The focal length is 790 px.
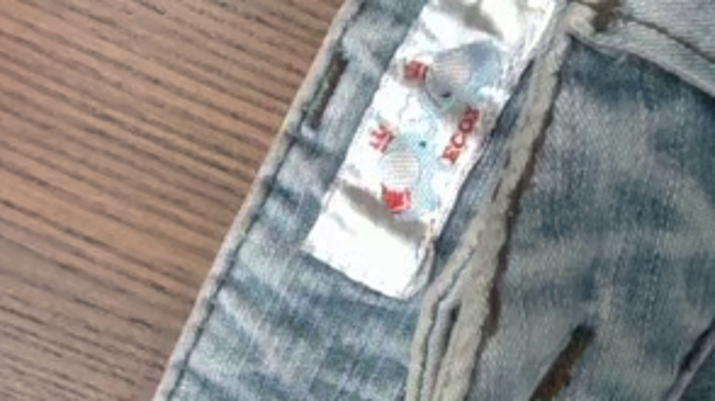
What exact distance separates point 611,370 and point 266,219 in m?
0.061

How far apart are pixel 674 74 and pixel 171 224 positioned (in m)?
0.084

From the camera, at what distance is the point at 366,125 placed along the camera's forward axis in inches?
4.90

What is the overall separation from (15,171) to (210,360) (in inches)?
1.78

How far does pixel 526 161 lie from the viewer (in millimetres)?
117

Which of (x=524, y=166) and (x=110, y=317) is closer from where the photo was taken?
(x=524, y=166)

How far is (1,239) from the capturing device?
0.140 metres

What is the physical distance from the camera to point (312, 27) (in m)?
0.128

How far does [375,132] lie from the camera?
0.407 ft

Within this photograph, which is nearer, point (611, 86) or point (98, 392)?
point (611, 86)

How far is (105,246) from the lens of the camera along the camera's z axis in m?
0.138

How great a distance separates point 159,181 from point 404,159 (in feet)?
0.137

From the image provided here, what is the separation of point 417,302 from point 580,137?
3.6 cm

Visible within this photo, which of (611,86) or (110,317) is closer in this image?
(611,86)

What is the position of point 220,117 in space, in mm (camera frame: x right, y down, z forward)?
(-22, -13, 132)

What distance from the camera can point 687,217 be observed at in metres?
0.118

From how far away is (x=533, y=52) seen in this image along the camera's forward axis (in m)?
0.118

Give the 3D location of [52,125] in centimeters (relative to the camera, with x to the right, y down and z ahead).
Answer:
(-5.0, -1.2, 13.6)

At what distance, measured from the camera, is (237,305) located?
134 mm

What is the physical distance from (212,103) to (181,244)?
0.024 m

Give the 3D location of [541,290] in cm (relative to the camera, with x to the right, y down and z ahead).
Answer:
(2.8, 1.4, 11.8)
